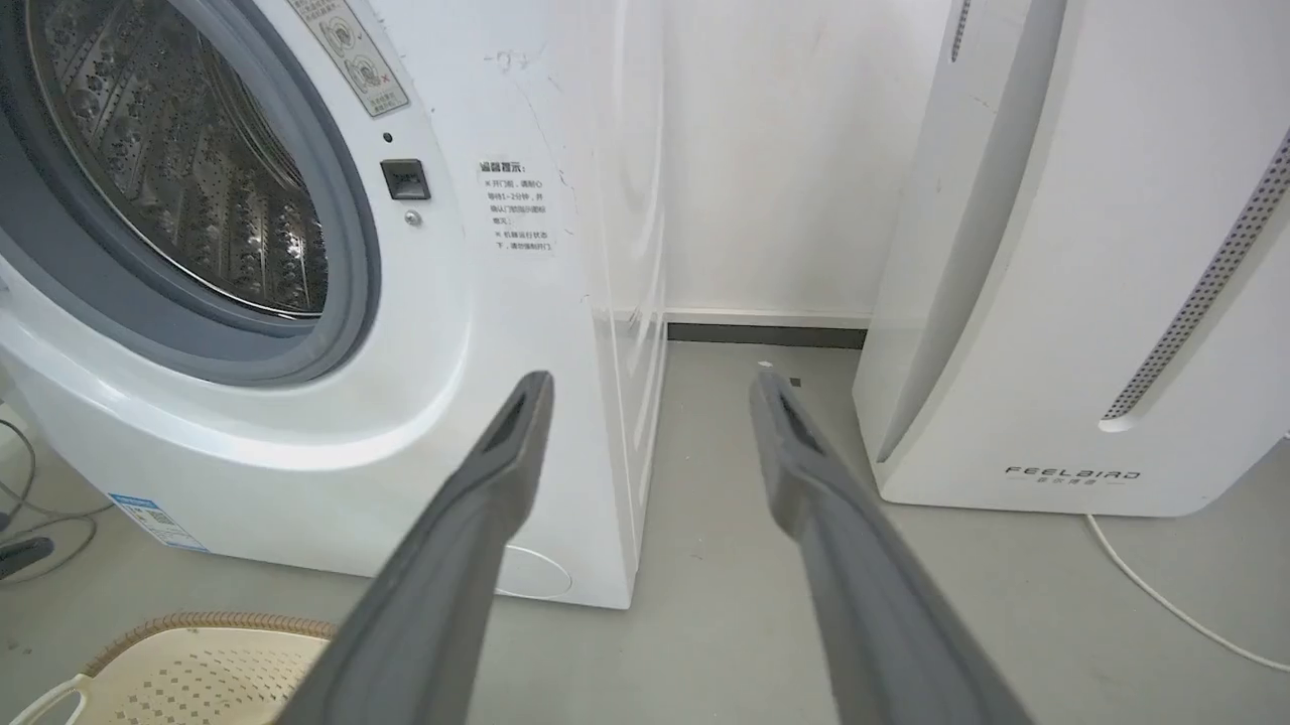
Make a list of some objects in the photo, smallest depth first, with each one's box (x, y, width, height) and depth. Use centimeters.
1. white air purifier: [854, 0, 436, 517], 40.6 cm
2. beige plastic basket: [11, 612, 324, 113], 44.6 cm
3. white washing machine: [0, 0, 664, 607], 60.7 cm

